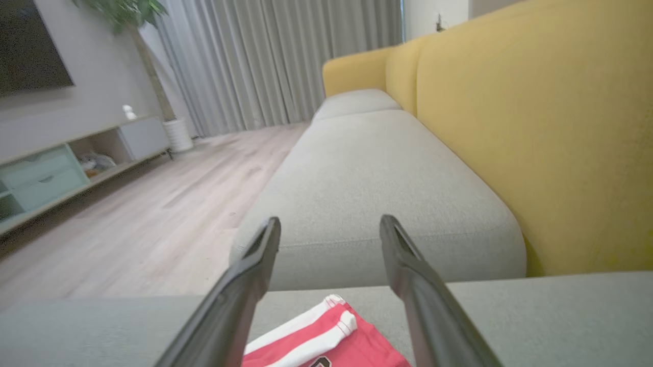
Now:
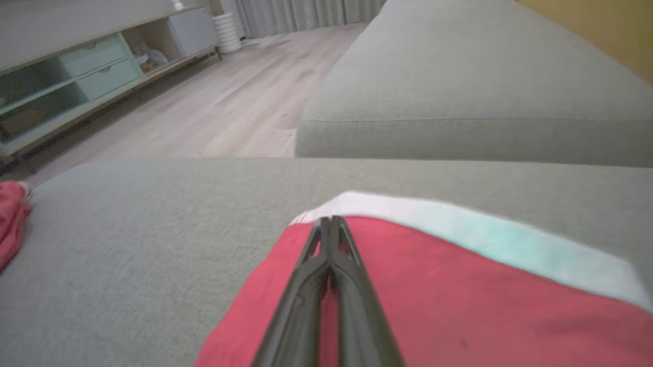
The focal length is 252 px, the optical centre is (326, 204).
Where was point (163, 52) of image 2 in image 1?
[112, 156]
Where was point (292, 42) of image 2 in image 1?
[241, 140]
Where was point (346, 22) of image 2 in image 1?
[289, 122]
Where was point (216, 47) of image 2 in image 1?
[167, 148]
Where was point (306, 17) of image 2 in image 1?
[254, 119]
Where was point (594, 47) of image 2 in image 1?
[456, 164]
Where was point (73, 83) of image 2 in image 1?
[9, 195]
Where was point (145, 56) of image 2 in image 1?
[92, 162]
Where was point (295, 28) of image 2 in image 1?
[244, 128]
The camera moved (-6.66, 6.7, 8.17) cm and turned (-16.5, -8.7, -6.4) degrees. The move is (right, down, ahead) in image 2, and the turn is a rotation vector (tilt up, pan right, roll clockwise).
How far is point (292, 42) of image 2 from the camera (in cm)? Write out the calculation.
Match in image 1: (241, 140)
Lens distortion: small
Without the rotation = (241, 140) rotated by (16.5, 8.7, 6.4) degrees = (286, 50)
Disparity in y = 50 - 42 = 8 px, too small to triangulate
Estimated depth: about 260.1 cm
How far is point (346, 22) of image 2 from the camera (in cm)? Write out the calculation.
Match in image 1: (289, 122)
Lens distortion: small
Without the rotation = (289, 122) rotated by (16.5, 8.7, 6.4) degrees = (340, 30)
Disparity in y = 30 - 22 = 8 px, too small to triangulate
Estimated depth: about 289.3 cm
